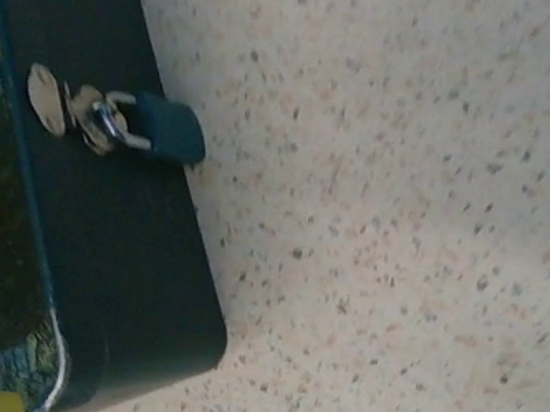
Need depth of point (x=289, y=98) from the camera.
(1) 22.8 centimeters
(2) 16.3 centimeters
1
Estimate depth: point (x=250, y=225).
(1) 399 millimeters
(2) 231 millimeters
2
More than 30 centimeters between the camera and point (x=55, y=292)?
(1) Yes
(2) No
2
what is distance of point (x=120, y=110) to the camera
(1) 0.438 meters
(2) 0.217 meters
2
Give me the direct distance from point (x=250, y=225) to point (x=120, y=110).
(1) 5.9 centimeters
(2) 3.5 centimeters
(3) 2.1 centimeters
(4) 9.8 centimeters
1
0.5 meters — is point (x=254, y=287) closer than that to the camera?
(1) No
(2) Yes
2
